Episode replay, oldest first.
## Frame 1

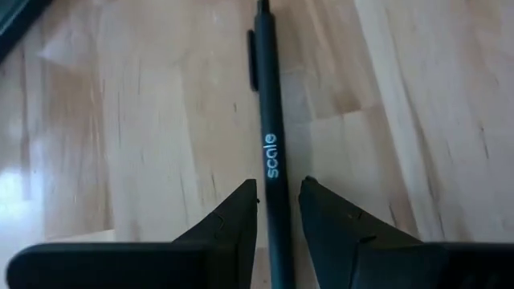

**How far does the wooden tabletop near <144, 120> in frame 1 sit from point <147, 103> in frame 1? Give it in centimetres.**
0.8 cm

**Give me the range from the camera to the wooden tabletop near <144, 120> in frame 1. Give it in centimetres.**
12.4 cm

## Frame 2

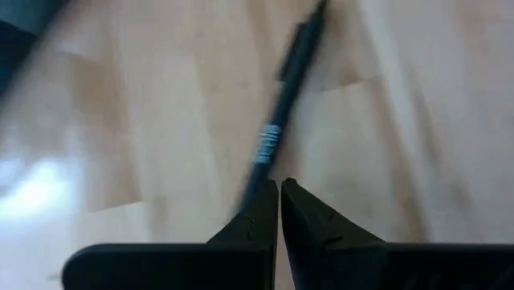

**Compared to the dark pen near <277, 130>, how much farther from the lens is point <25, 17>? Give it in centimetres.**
2.5 cm

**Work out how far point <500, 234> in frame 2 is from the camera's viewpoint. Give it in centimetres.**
10.1 cm

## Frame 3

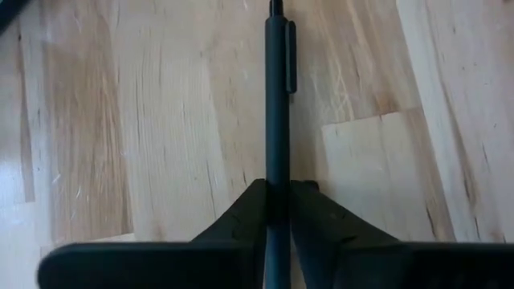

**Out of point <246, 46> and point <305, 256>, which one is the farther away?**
Point <246, 46>

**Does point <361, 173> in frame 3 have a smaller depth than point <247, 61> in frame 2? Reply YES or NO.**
YES

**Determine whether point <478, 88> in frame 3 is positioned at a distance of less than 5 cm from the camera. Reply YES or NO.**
NO

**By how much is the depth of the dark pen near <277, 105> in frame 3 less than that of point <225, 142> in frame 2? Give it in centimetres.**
2.6 cm

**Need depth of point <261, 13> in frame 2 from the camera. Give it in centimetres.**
12.8 cm

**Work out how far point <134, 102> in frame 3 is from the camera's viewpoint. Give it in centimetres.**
11.1 cm

